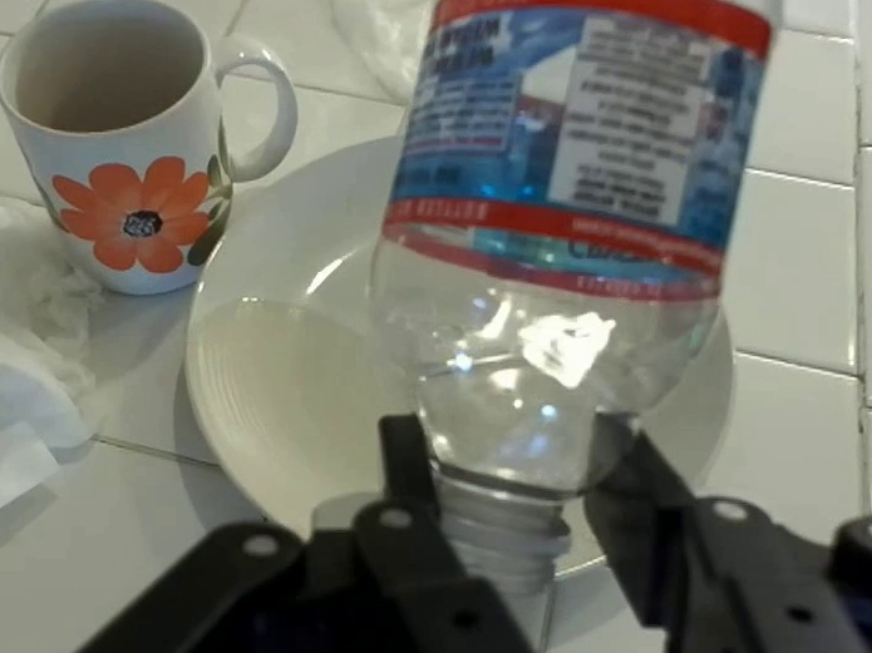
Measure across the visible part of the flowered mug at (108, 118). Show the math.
Real size: about 10.6 cm
Opposite edges: (6, 49), (231, 202)
Size in pixels = sqrt((231 - 6)^2 + (202 - 49)^2) = 272 px
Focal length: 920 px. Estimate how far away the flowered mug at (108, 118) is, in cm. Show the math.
Distance = focal length * real size / size in pixels = 920 * 10.6 / 272 = 35.9 cm
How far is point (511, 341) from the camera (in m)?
0.143
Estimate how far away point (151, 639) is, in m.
0.100
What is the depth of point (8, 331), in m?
0.375
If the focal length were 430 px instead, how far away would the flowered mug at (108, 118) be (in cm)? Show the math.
Distance = focal length * real size / size in pixels = 430 * 10.6 / 272 = 16.8 cm
